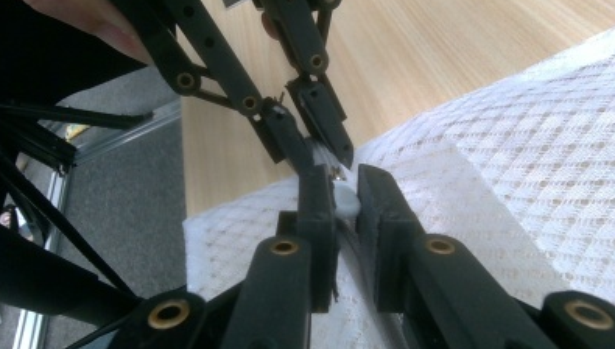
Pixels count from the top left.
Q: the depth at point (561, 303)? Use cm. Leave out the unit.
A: 5.4
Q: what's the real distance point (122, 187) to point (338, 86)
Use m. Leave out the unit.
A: 1.037
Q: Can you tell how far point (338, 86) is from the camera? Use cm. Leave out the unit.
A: 18.2
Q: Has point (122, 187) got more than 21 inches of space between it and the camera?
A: yes
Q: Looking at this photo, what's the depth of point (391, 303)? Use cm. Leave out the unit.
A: 7.4
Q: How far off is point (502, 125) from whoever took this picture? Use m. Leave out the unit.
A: 0.138
